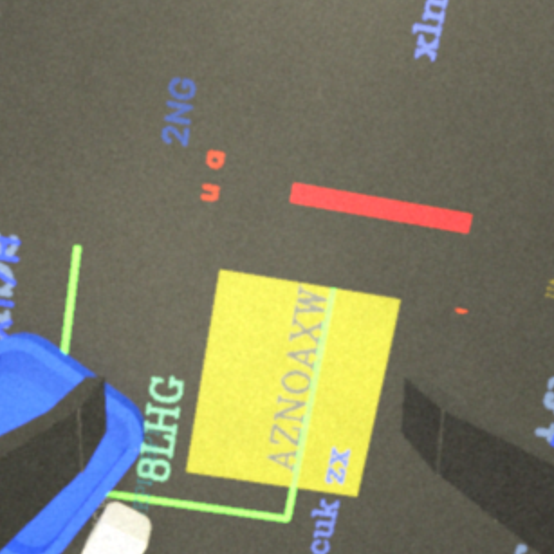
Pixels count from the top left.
distance camera to the tray near column 13, row 399 = 0.25 meters
the spot at pixel column 392, row 464 to the charger near column 116, row 544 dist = 0.18 meters
range the tray near column 13, row 399 to the spot at pixel column 27, row 264 = 0.08 meters
the charger near column 116, row 544 compared to the spot at pixel column 392, row 464, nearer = the charger near column 116, row 544
the spot at pixel column 76, row 208 depth value = 0.25 meters
the spot at pixel column 67, row 98 depth from viewpoint = 0.24 meters
